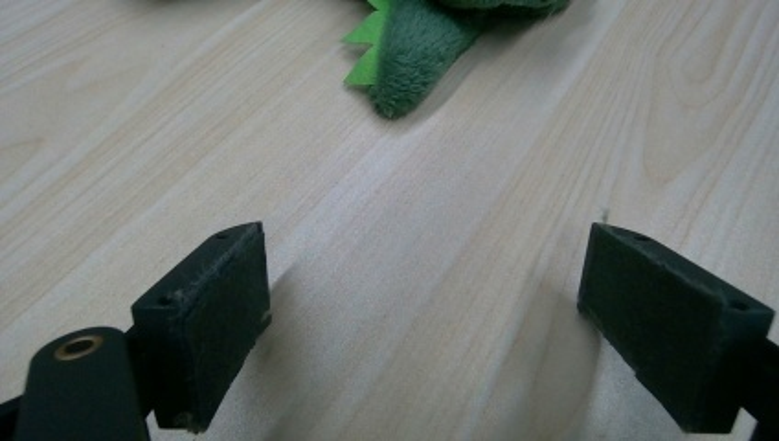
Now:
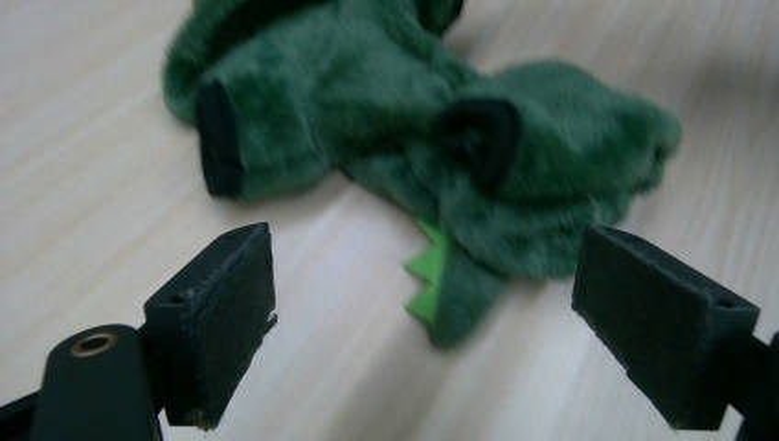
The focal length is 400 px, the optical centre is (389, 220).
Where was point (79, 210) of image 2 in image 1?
out of view
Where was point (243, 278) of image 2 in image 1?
on the gripper
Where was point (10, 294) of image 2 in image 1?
out of view
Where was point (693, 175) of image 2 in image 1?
out of view
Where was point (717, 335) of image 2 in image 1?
on the gripper
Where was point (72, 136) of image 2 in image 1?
out of view
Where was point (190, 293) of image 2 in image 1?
on the gripper
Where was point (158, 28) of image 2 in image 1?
out of view
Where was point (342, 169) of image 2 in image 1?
out of view
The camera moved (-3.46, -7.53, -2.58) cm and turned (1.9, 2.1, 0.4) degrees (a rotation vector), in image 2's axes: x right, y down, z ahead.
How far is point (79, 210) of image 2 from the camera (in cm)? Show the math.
Same point in image 1: out of view, so can't triangulate
Depth by eye ≈ 18.4 cm
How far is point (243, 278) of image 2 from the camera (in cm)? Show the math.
Same point in image 1: it moves with the camera, so can't triangulate
Depth by eye ≈ 7.7 cm
